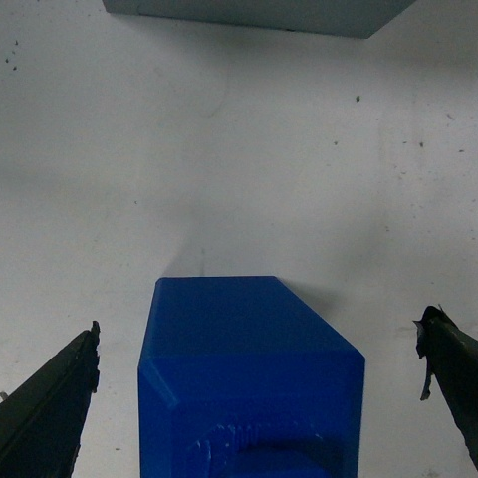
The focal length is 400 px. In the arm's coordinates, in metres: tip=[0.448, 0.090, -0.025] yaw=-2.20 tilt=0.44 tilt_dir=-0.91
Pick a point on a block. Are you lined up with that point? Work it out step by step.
Block: pixel (246, 369)
Where the gripper would land: (242, 332)
Gap right in the image ≈ -0.004 m
Gap up in the image ≈ 0.001 m
Image right, in the arm's axes = (cos(yaw), sin(yaw)) = (cos(-2.20), sin(-2.20)) = (-0.589, -0.808)
Image up, in the arm's axes = (-sin(yaw), cos(yaw)) = (0.808, -0.589)
Move = gap right × image right + gap up × image up = -0.004 × (-0.589, -0.808) + 0.001 × (0.808, -0.589) = (0.003, 0.003) m
New position = tip + move = (0.448, 0.090) + (0.003, 0.003) = (0.451, 0.093) m
Length of the move = √(0.003² + 0.003²) = 0.004 m
Lined up (within 0.02 m)? 0.004 < 0.02, so yes
